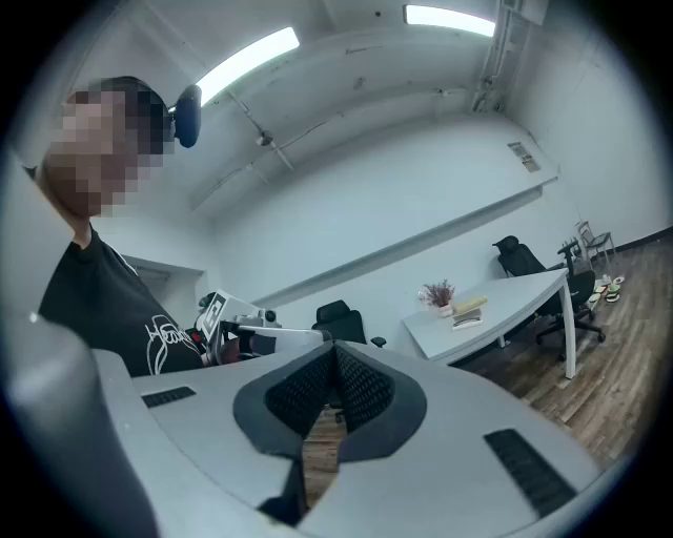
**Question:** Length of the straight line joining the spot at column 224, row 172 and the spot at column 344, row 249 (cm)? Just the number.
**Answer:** 201

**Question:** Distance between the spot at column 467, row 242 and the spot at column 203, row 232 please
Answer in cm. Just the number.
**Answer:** 364

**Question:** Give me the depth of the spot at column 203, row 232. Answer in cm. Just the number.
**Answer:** 209

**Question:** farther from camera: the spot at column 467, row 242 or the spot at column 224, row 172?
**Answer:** spot at column 224, row 172

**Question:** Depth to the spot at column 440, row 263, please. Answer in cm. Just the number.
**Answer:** 150

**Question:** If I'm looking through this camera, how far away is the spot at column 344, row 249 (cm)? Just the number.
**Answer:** 165

